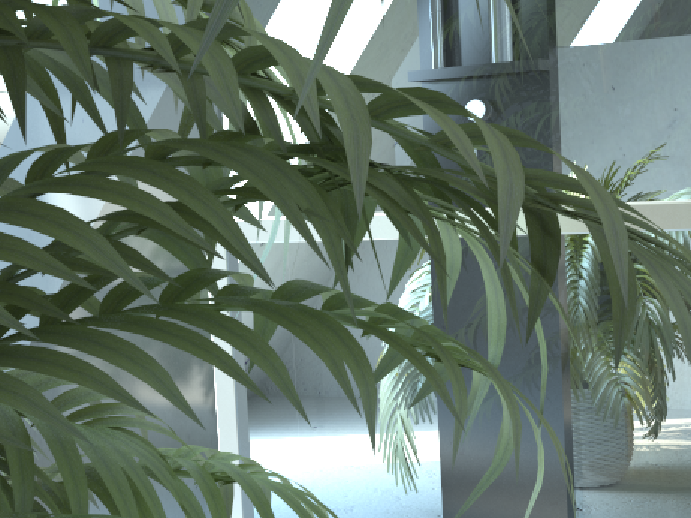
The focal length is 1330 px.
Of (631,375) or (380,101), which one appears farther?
(631,375)

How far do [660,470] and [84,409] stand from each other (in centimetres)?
107

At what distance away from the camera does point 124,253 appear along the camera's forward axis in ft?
1.64

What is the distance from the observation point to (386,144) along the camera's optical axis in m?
1.66

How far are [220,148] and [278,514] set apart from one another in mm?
1323

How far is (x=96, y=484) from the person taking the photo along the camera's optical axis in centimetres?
59

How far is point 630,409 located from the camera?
1.57 meters

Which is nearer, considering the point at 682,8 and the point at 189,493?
the point at 189,493

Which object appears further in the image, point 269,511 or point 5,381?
point 269,511

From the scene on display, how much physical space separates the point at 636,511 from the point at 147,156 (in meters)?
1.17

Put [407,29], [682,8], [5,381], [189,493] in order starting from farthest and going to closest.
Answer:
1. [407,29]
2. [682,8]
3. [189,493]
4. [5,381]

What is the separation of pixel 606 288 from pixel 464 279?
0.17m

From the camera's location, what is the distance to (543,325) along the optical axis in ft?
5.26

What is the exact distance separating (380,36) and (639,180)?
355 millimetres

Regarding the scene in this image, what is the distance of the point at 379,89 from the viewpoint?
20.0 inches

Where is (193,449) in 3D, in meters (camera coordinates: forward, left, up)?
(0.68, 0.08, -0.10)

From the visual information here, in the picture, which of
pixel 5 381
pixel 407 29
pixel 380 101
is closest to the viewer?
pixel 5 381

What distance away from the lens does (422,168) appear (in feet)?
1.79

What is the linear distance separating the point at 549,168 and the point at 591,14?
0.18 metres

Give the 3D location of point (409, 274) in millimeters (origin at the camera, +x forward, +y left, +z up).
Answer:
(1664, -77, -20)

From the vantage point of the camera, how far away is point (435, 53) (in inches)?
63.9

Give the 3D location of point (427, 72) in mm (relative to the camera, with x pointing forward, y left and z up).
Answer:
(1629, -96, 224)

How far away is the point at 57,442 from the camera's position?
56 centimetres
